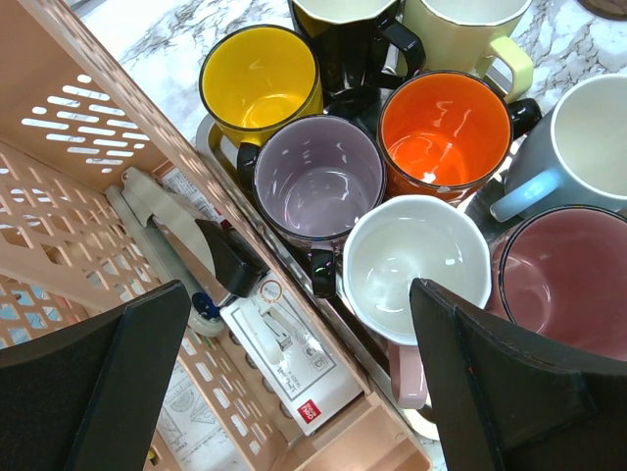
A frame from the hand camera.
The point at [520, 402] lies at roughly 7.1 centimetres from the camera.
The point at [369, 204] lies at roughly 31.2 centimetres from the camera.
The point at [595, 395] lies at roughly 5.2 centimetres from the camera.
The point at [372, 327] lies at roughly 20.4 centimetres from the camera.
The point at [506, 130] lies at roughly 25.3 centimetres from the camera.
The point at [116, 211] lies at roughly 31.0 centimetres from the camera.
